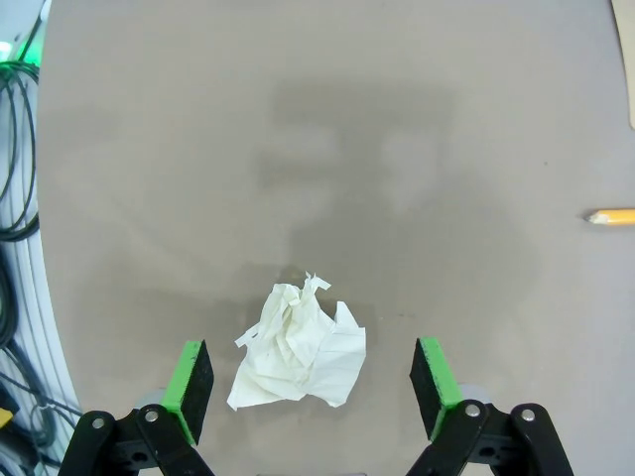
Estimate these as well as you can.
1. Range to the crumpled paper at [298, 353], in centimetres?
Around 13.7cm.
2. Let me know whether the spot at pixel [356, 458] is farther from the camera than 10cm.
Yes.
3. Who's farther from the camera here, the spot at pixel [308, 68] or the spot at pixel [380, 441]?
The spot at pixel [380, 441].
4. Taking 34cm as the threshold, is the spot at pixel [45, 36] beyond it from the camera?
No.
